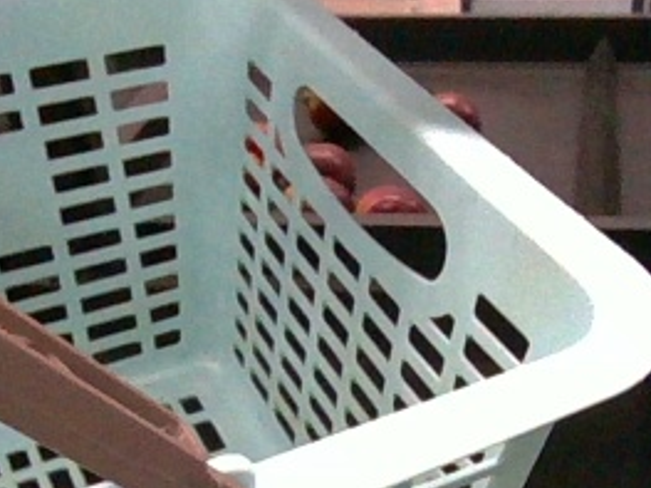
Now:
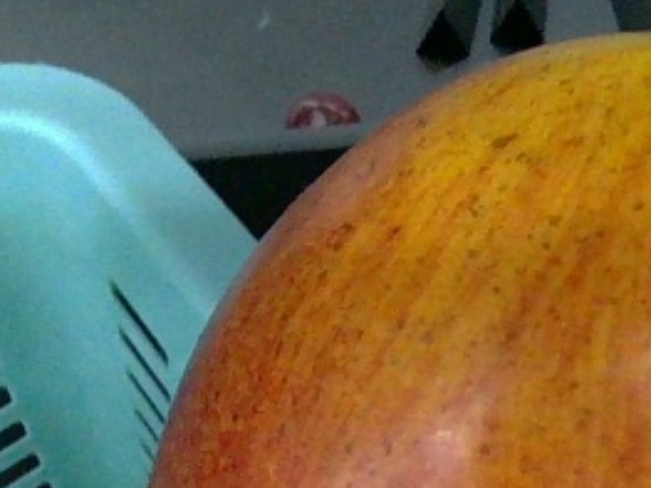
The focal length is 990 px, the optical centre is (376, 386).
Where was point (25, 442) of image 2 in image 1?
[171, 204]
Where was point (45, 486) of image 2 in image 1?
[173, 249]
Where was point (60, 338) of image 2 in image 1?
[209, 122]
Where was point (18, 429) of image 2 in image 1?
[169, 190]
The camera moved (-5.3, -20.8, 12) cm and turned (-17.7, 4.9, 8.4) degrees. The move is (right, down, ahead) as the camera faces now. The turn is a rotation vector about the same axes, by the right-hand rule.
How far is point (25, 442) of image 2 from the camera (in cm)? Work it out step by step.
Match in image 1: (171, 204)
Lens distortion: small
With the camera's turn undone = (171, 204) rotated by (17.7, -4.9, -8.4) degrees = (0, -106)
Disparity in y = -106 - 442 = -548 px
Pixels from centre = -106 - 386 = -492 px
Depth = (focal length × move down - pixels from centre × move ahead) / disparity = (990 × (-20.8) - (-492) × 12) / (-548) = (-20592 - (-5904)) / (-548) = -14688 / (-548) = 26.8 cm
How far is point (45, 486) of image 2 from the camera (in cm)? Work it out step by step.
Match in image 1: (173, 249)
Lens distortion: small
With the camera's turn undone = (173, 249) rotated by (17.7, -4.9, -8.4) degrees = (15, -51)
Disparity in y = -51 - 486 = -537 px
Pixels from centre = -51 - 386 = -437 px
Depth = (focal length × move down - pixels from centre × move ahead) / disparity = (990 × (-20.8) - (-437) × 12) / (-537) = (-20592 - (-5244)) / (-537) = -15348 / (-537) = 28.6 cm
